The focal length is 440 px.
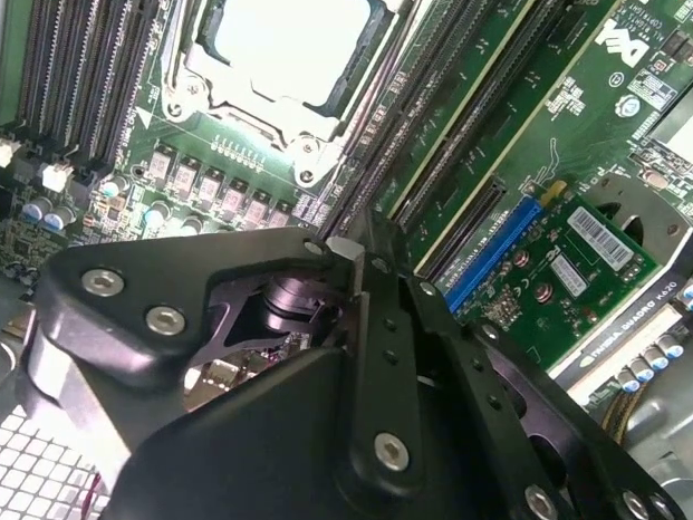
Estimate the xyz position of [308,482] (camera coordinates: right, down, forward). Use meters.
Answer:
(-0.005, 0.030, 0.060)

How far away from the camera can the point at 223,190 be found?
183 mm

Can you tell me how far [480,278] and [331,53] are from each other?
11.0 centimetres

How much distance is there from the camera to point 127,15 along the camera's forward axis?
0.491ft

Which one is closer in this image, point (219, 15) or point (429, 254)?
point (219, 15)

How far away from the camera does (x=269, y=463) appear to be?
0.198 ft

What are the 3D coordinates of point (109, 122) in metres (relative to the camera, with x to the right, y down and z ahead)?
(-0.091, -0.053, 0.167)

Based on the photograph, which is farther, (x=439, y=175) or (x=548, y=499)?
(x=439, y=175)

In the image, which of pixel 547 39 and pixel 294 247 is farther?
pixel 547 39

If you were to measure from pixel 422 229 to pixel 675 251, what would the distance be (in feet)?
0.282

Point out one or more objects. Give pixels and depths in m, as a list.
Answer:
- motherboard (511, 116): 0.148 m

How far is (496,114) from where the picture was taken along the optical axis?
0.158 meters

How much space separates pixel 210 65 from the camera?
0.502 ft

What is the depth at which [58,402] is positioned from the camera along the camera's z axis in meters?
0.073

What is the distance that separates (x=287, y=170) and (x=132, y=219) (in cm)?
7.4

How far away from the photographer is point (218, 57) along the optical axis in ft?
0.497

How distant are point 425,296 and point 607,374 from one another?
0.469 feet

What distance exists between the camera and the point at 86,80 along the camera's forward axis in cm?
16.0
